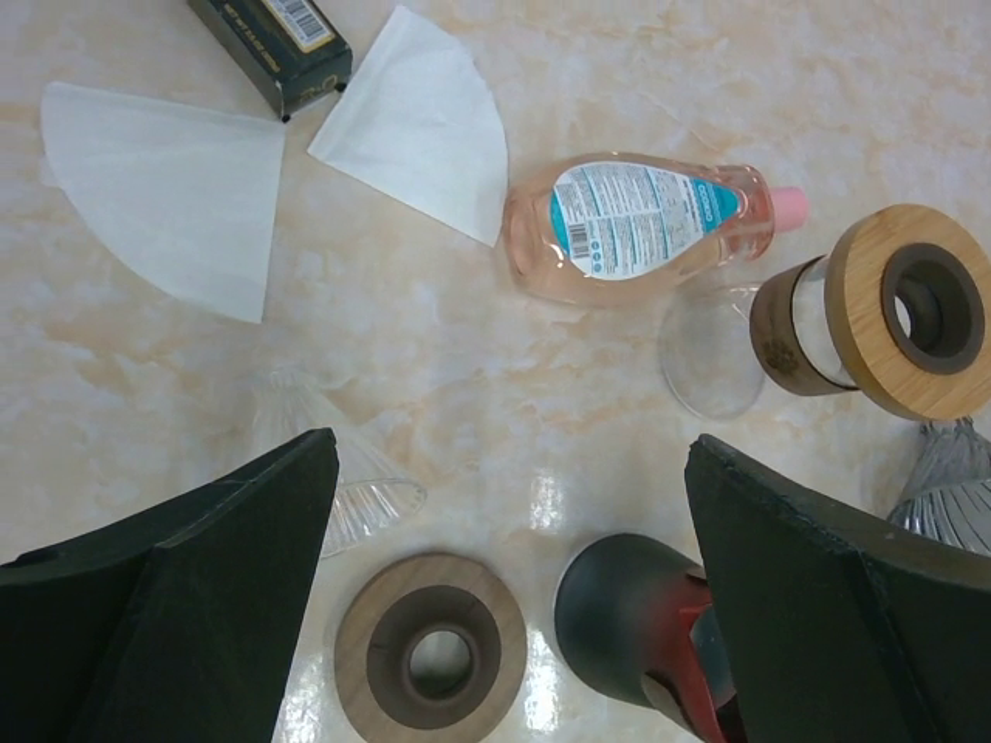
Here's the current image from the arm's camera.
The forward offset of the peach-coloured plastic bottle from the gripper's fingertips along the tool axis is 0.195 m.
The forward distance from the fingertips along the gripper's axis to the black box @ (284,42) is 0.240 m.
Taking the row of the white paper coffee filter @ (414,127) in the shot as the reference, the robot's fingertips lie below it.
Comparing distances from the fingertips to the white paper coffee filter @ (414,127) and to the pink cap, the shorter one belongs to the white paper coffee filter.
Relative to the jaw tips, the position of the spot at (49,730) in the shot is lower.
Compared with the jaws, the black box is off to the left.
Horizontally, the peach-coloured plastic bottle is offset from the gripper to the right.
